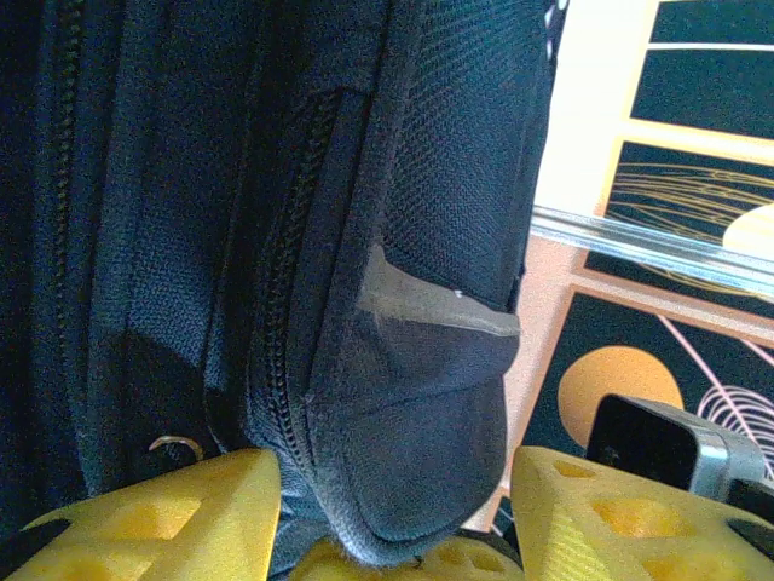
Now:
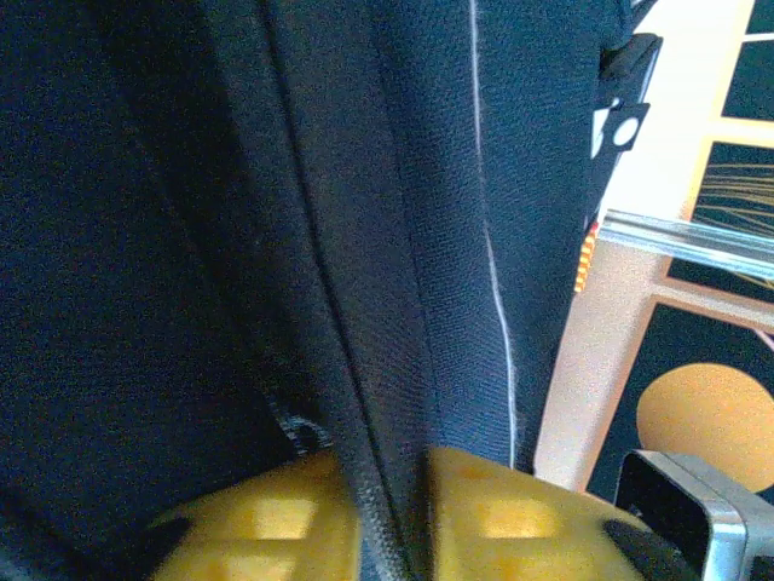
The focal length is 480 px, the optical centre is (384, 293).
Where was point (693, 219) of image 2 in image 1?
[606, 215]
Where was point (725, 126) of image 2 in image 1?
[633, 127]
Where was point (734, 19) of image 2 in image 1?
[640, 26]
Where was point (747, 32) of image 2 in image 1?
[651, 40]
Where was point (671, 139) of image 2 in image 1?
[588, 138]
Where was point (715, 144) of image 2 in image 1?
[625, 144]
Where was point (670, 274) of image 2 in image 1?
[586, 265]
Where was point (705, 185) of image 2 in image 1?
[617, 183]
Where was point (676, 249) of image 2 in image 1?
[591, 243]
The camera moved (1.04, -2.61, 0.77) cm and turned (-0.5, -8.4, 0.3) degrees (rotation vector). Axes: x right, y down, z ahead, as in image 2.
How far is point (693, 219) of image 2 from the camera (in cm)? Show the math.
In image 1: (606, 215)
Lens distortion: small
Without the rotation = (606, 215) rotated by (0.5, 8.4, -0.3) degrees = (698, 202)
Parallax in y = 202 - 219 = -17 px
Pixels from centre = 202 - 293 = -91 px
Depth = (focal length * move down - pixels from centre * move ahead) / parallax = (480 * (-2.61) - (-91) * 0.77) / (-17) = (-1252.8 - (-70.07)) / (-17) = -1182.73 / (-17) = 69.6 cm
